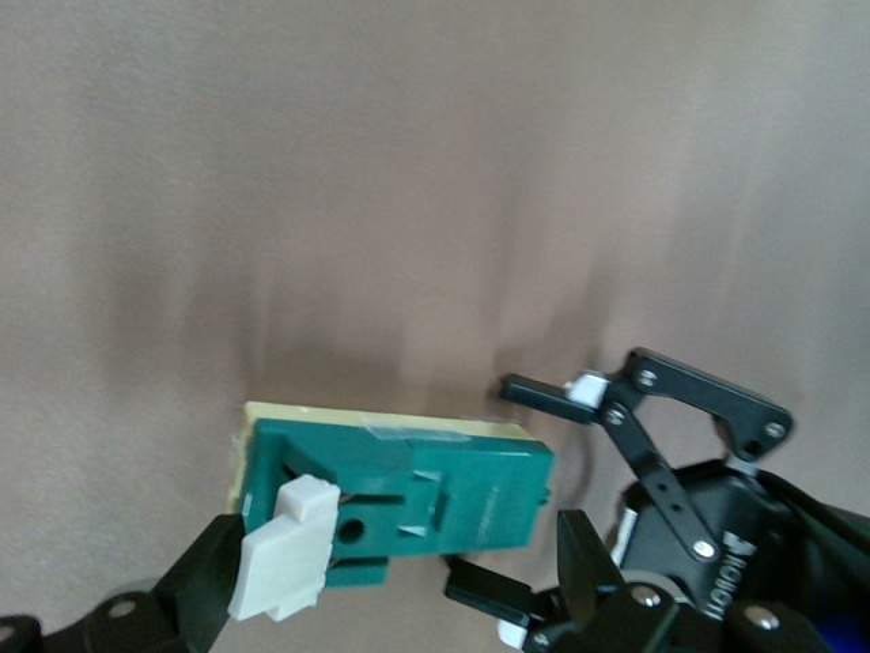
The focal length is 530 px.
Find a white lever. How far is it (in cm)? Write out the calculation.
Position in the image: (288, 547)
Endpoints: (271, 618), (301, 477)
Apparent size = sqrt((301 - 271)^2 + (618 - 477)^2) = 144 px
Real size: about 3.8 cm
Distance from the camera = focal length * real size / apparent size = 530 * 3.8 / 144 = 14.0 cm
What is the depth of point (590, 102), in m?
0.22
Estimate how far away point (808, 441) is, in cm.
35.6
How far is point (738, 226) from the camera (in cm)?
27.5
